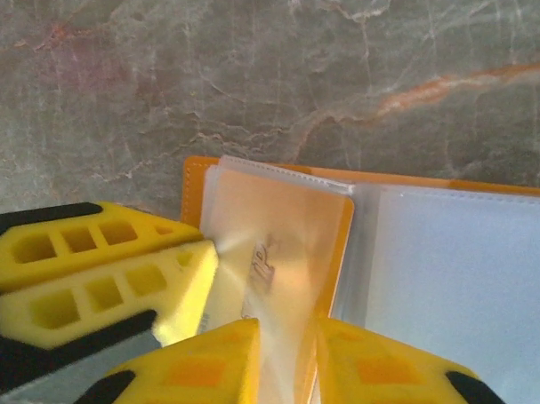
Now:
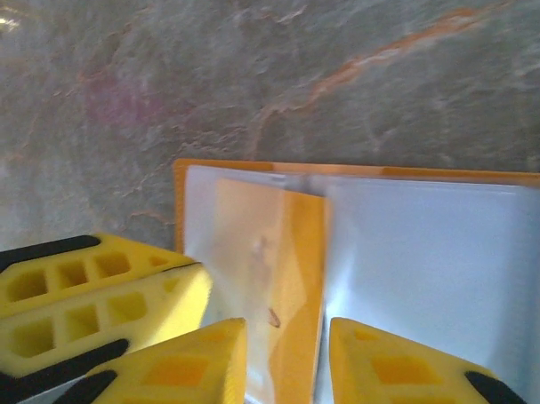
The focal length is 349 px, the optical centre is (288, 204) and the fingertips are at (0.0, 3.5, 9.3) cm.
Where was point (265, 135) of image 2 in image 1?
[312, 142]
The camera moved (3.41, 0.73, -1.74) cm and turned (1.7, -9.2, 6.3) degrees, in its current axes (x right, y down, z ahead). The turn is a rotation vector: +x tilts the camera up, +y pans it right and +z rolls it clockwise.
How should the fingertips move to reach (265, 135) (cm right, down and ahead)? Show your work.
Same point in image 1: (312, 142)
Lens distortion: small
With the camera's turn undone = (312, 142) rotated by (-1.7, 9.2, -6.3) degrees = (362, 146)
Parallax in x = 362 - 265 = 97 px
Pixels from centre = 362 - 288 = 74 px
Depth = (focal length * move right - pixels from centre * move ahead) / parallax = (349 * 3.41 - 74 * (-1.74)) / 97 = (1190.09 - (-128.76)) / 97 = 1318.85 / 97 = 13.6 cm
Right of the camera = (x - centre x) * depth / focal length = (265 - 288) * 13.6 / 349 = -0.9 cm
Down from the camera = (y - centre y) * depth / focal length = (135 - 204) * 13.6 / 349 = -2.7 cm
From the fingertips = (right, down, depth) - fingertips = (-0.9, -2.7, 13.6) - (0.0, 3.5, 9.3) = (-0.9, -6.2, 4.3) cm
Would the fingertips close on that exact spot? no
